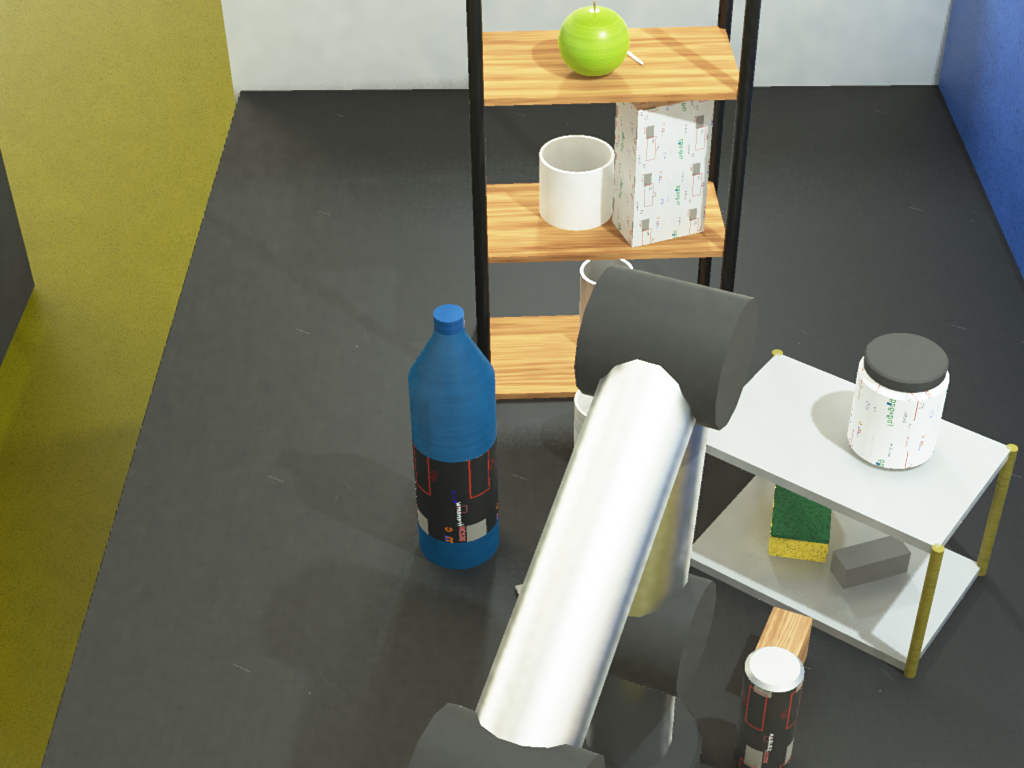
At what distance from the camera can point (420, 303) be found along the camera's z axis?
2.047 metres

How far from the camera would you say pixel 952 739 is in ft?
4.859

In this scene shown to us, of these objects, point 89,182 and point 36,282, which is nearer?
point 36,282

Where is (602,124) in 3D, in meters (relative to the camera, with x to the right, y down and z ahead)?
(0.142, -0.406, 2.412)

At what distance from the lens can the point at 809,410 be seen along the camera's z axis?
5.216 ft

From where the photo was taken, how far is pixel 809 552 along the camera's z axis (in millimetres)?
1643

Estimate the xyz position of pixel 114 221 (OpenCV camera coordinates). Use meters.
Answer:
(-0.885, -0.362, 3.430)

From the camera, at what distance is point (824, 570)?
5.386ft

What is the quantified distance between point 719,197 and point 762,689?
1.033 m

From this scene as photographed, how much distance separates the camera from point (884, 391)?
1.463m

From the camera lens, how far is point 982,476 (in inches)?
59.40

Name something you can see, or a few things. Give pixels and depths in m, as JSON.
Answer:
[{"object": "sponge", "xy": [799, 527], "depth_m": 1.644}, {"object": "bottle", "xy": [454, 445], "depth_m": 1.553}]

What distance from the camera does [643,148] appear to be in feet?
5.541

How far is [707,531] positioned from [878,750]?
318 millimetres

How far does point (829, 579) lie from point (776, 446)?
18.2 cm

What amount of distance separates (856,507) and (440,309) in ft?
1.460

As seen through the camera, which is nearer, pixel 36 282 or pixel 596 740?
pixel 596 740

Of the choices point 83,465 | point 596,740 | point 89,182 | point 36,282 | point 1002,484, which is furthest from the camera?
point 89,182
